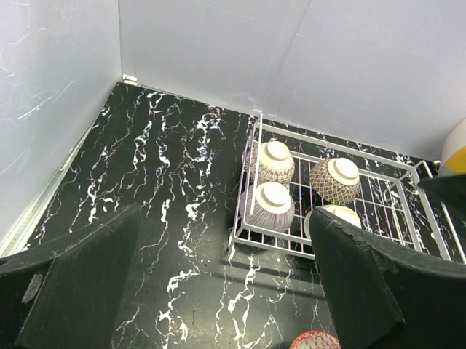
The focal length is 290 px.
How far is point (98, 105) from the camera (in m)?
0.690
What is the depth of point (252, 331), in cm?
46.5
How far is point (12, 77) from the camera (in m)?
0.395
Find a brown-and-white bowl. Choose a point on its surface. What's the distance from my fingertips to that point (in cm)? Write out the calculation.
Where the fingertips would meet: pixel (224, 212), depth ≈ 14.9 cm
Brown-and-white bowl: pixel (333, 177), depth ≈ 59.5 cm
Ahead = object depth − fingertip depth = 59.5 − 14.9 = 44.6 cm
Right of the fingertips ≈ 22.4 cm
Down from the fingertips ≈ -1.6 cm
Total distance = √(ahead² + right² + down²) = √(44.6² + 22.4² + (-1.6)²) = 49.9 cm
